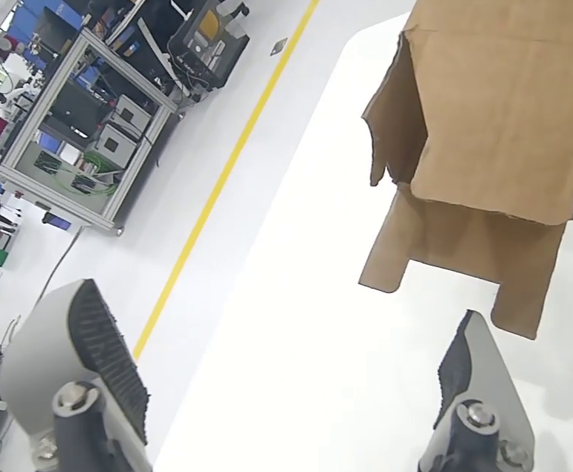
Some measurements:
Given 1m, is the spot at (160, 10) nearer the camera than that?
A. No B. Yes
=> A. No
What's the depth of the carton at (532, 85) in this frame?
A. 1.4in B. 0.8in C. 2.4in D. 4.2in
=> D. 4.2in
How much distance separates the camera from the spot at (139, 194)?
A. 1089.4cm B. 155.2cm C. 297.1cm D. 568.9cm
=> C. 297.1cm
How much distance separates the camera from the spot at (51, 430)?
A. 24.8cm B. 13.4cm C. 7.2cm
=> C. 7.2cm
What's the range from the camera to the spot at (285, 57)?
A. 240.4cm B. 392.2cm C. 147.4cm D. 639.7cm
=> A. 240.4cm
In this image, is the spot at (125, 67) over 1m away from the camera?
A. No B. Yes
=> B. Yes
